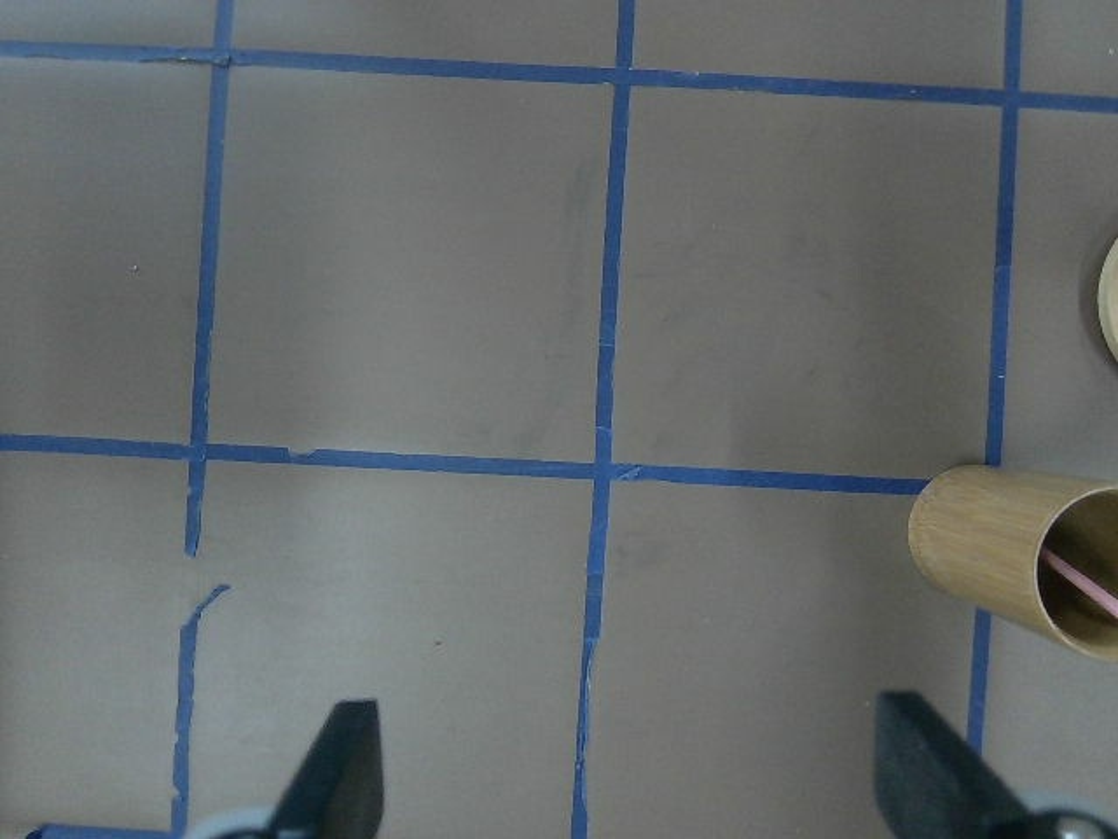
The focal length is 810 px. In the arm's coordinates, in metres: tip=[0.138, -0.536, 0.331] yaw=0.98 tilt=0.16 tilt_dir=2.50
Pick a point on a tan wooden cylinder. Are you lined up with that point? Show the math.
Tan wooden cylinder: pixel (980, 523)
Where the gripper would land: (581, 542)
Error right in the picture: about 0.203 m
Error up in the picture: about 0.013 m
Picture right, in the arm's axes = (cos(yaw), sin(yaw)) = (cos(0.98), sin(0.98)) = (0.557, 0.830)
Picture up, in the arm's axes = (-sin(yaw), cos(yaw)) = (-0.830, 0.557)
Move = error right * picture right + error up * picture up = 0.203 * (0.557, 0.830) + 0.013 * (-0.830, 0.557) = (0.102, 0.176) m
New position = tip + move = (0.138, -0.536) + (0.102, 0.176) = (0.240, -0.360) m
Length of the move = sqrt(0.102^2 + 0.176^2) = 0.203 m
Lined up (within 0.02 m)? 0.203 >= 0.02, so no
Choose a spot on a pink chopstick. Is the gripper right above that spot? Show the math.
Pink chopstick: pixel (1076, 577)
Where the gripper would land: (581, 542)
Error right in the picture: about 0.244 m
Error up in the picture: about -0.013 m
Picture right, in the arm's axes = (cos(yaw), sin(yaw)) = (cos(0.98), sin(0.98)) = (0.557, 0.830)
Picture up, in the arm's axes = (-sin(yaw), cos(yaw)) = (-0.830, 0.557)
Move = error right * picture right + error up * picture up = 0.244 * (0.557, 0.830) + (-0.013) * (-0.830, 0.557) = (0.147, 0.195) m
New position = tip + move = (0.138, -0.536) + (0.147, 0.195) = (0.285, -0.341) m
Length of the move = sqrt(0.147^2 + 0.195^2) = 0.244 m
Lined up (within 0.02 m)? 0.244 >= 0.02, so no
